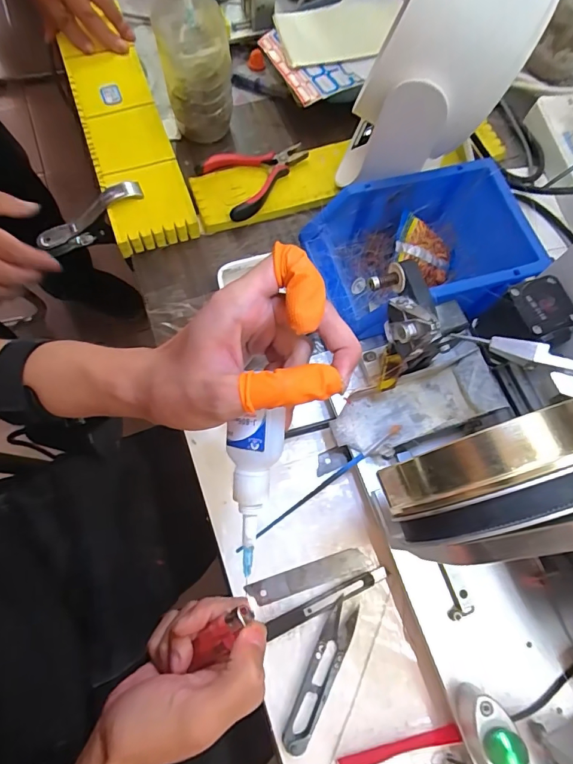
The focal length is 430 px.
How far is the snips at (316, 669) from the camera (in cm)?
31.2
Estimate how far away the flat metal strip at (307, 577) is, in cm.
33.7
